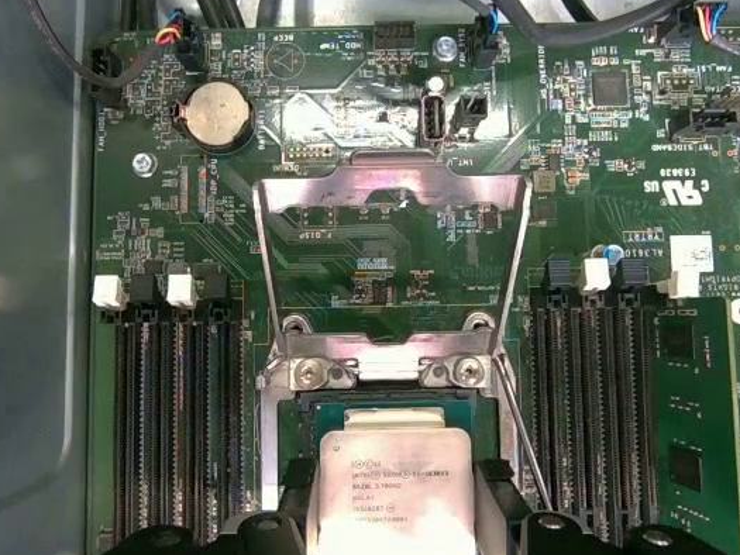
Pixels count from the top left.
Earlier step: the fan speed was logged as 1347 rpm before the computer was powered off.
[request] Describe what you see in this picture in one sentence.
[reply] A green computer motherboard is seen from above, with an open metal bracket by a processor, black memory slots on both sides, and a round coin battery near the top left.
[request] how far between the point at x=716, y=221 and the point at x=59, y=41
(in millimeters)
[reply] Best guess: 204 millimeters.
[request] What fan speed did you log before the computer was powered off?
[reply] 1347 rpm
[request] Is distance camera to the green board seen at x=620, y=173 smaller than 98 millimeters? Yes or no?
[reply] no
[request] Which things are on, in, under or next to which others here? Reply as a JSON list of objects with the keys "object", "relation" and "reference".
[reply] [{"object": "coin battery", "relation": "on", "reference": "green motherboard"}, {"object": "processor", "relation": "in", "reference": "socket"}, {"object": "memory slots", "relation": "next to", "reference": "socket"}]
[request] Work out how far the point at x=59, y=41 is from the camera's viewpoint. (in millimeters)
[reply] About 157 millimeters.
[request] distance the round coin battery seen at x=214, y=116 and the green board seen at x=620, y=173
(in millimeters)
[reply] Just about 126 millimeters.
